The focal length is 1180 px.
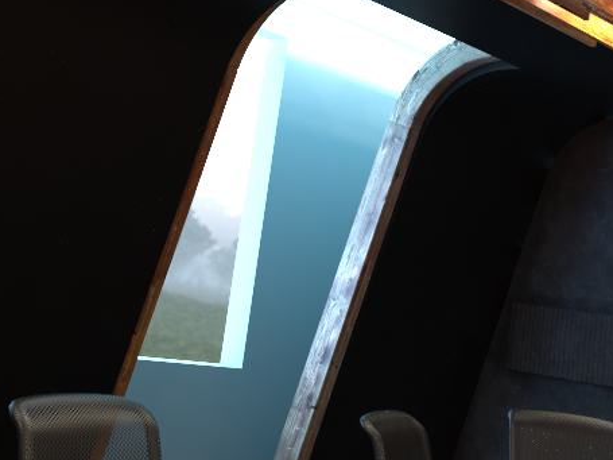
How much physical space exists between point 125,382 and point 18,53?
77.3 inches

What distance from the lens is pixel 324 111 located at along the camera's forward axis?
852cm

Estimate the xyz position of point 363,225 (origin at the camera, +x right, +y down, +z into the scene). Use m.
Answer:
(0.35, -0.03, 7.45)

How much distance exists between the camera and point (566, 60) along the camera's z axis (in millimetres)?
6602

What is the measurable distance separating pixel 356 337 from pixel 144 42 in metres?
2.69

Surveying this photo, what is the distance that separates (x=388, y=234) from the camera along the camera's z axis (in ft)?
24.5

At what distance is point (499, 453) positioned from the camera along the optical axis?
8558mm

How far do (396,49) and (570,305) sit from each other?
2.30 meters

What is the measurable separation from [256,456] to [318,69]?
8.65ft

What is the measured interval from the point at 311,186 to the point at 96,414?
18.2 ft

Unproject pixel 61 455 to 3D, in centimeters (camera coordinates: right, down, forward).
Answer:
(-56, 50, 283)

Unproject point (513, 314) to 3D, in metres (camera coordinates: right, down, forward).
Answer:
(1.44, 0.56, 8.60)

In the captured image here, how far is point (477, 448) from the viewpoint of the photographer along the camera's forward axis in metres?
8.68

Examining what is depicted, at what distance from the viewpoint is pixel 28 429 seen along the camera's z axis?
273 cm

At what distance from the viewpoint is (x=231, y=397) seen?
7.99m

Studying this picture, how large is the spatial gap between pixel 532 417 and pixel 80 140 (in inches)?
93.4

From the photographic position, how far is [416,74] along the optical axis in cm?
733

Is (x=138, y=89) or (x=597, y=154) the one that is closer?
(x=138, y=89)

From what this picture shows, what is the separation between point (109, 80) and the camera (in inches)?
218
